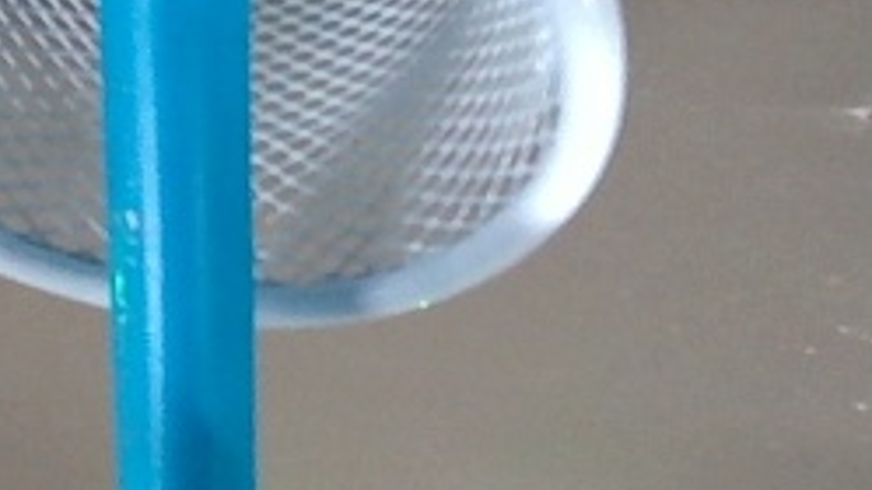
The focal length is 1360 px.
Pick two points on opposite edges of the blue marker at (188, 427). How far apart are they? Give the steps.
Physical size ≈ 1.4 cm
Edges: (118, 429), (255, 427)
Apparent size = √((255 - 118)² + (429 - 427)²) = 137 px
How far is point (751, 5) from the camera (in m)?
0.233
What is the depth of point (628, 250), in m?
0.293
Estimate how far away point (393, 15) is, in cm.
17.1
